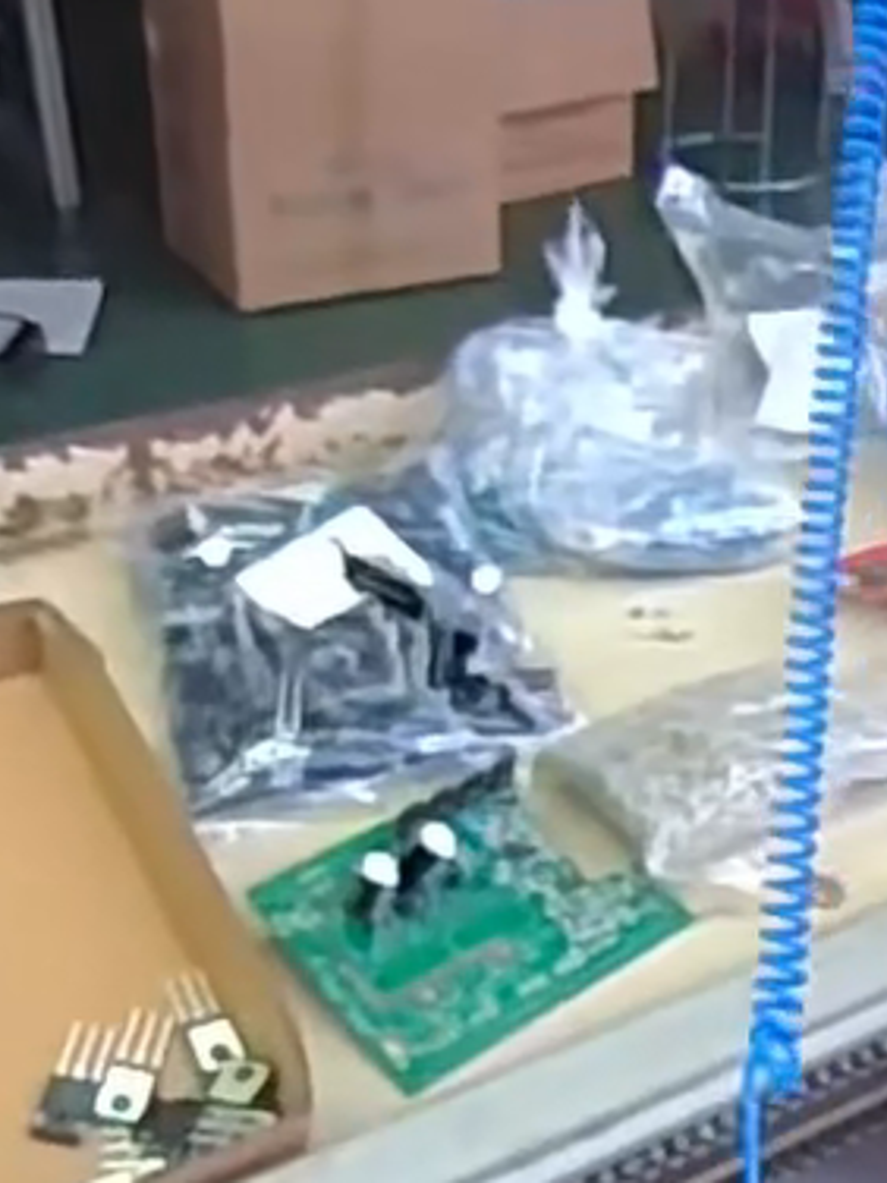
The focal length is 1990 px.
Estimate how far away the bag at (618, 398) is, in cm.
97.9
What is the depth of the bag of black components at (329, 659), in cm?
83.9
